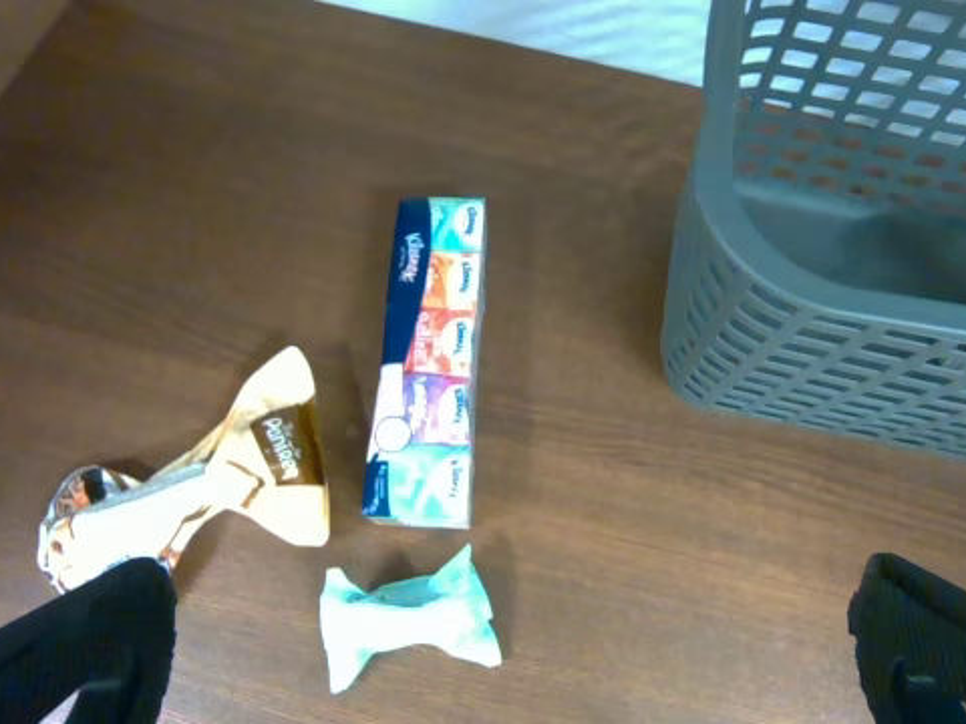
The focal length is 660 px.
Looking at this image, is the basket at <938, 139> placed to the right or the left of the tissue pack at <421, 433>?
right
With the tissue pack as the reference, is the basket at <938, 139> down or up on screen?
up
Does the tissue pack measure wider than 5 inches?
no
